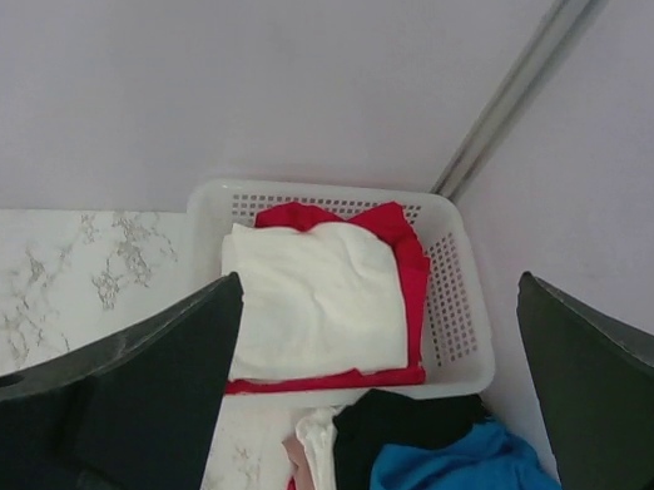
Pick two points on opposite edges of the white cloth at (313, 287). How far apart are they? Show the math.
True size: about 17.2 cm
Edge pixels: (309, 232), (320, 375)
Apparent size = sqrt((320 - 309)^2 + (375 - 232)^2) = 143 px
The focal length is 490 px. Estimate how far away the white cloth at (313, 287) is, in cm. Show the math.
Depth = focal length * true size / apparent size = 490 * 17.2 / 143 = 58.9 cm
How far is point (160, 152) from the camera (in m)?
0.551
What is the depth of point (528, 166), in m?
0.535
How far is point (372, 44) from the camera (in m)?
0.467
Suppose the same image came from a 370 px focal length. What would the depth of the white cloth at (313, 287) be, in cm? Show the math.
Depth = focal length * true size / apparent size = 370 * 17.2 / 143 = 44.5 cm
